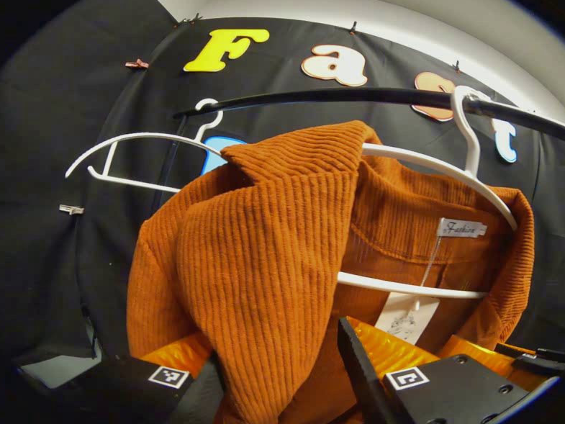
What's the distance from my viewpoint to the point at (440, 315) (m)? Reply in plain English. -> The distance from the camera to the point at (440, 315) comes out to 0.130 meters.
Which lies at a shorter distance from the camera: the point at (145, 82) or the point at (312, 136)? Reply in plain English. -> When the point at (145, 82) and the point at (312, 136) are compared by distance to the camera, the closer is the point at (312, 136).
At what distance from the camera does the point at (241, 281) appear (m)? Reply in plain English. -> In camera coordinates, the point at (241, 281) has a depth of 0.085 meters.
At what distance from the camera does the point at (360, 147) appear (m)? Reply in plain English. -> The point at (360, 147) lies at roughly 0.103 meters from the camera.
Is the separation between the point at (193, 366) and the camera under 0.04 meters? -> No.
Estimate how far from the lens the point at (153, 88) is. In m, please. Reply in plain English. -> From the lens, the point at (153, 88) is about 0.718 meters away.
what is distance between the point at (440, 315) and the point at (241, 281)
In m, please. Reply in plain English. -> Going straight from the point at (440, 315) to the point at (241, 281) covers 0.158 meters.
